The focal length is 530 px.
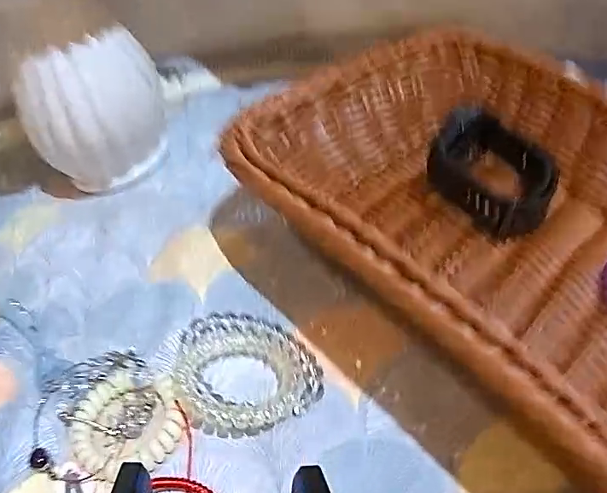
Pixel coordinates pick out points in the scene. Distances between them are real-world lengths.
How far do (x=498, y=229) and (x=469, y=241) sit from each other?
17 millimetres

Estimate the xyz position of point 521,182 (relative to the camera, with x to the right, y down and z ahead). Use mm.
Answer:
(113, -37, 256)

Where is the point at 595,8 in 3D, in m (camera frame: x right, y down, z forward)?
(0.271, -0.228, 0.392)

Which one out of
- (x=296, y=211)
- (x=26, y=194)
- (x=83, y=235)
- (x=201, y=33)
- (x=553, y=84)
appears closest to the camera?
(x=296, y=211)

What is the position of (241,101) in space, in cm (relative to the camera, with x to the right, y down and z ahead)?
(-4.3, -10.8, 37.7)

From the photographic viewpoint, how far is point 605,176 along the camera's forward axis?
0.837 ft

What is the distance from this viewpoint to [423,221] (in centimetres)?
25.5

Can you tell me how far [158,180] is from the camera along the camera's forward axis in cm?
33.7

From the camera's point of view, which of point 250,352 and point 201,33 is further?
point 201,33

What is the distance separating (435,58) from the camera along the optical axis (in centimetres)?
30.5

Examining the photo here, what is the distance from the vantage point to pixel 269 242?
11.01 inches

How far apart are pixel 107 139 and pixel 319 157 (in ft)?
0.427

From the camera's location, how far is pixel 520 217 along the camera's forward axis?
224 mm

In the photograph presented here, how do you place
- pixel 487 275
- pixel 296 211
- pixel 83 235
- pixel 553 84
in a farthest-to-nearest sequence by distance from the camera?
1. pixel 83 235
2. pixel 553 84
3. pixel 487 275
4. pixel 296 211

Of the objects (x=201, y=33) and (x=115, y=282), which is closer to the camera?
(x=115, y=282)

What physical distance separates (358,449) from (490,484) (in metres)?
0.054

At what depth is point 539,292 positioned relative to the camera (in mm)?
214

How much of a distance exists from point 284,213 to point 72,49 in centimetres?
17.4

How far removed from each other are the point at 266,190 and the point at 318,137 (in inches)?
3.08

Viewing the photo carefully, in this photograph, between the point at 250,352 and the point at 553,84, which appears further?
the point at 553,84

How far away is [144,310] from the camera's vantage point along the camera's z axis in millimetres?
258

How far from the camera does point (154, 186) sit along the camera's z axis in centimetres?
33.3

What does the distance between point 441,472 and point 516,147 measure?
0.165 meters
